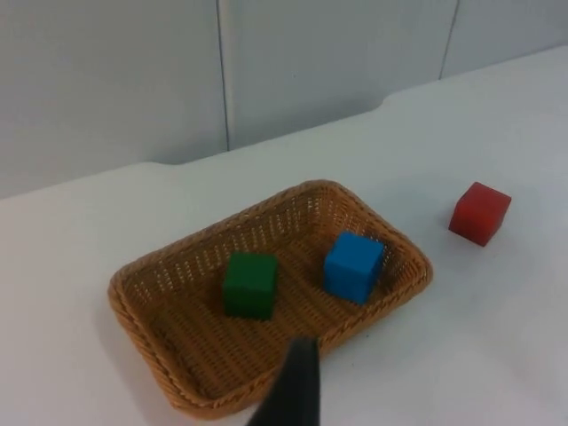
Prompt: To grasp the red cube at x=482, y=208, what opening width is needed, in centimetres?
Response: Just about 5.4 cm.

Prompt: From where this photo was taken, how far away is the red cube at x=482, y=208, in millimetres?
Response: Close to 645 mm.

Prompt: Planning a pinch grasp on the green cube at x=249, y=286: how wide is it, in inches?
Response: The green cube at x=249, y=286: about 2.0 in.

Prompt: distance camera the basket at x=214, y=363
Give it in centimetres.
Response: It's 53.1 cm away.

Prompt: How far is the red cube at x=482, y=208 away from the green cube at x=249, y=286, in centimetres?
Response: approx 29.9 cm

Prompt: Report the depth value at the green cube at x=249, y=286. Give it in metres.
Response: The green cube at x=249, y=286 sits about 0.535 m away.

